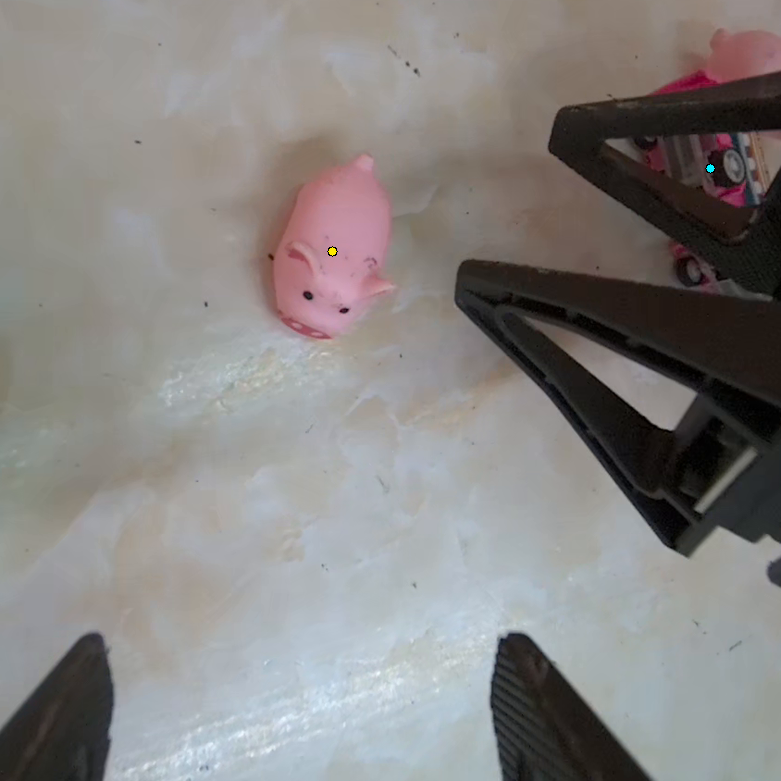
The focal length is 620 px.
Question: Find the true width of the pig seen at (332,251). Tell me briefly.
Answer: Around 32 mm, I'd say.

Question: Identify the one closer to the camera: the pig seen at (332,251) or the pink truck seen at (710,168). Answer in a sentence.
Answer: It's the pig.

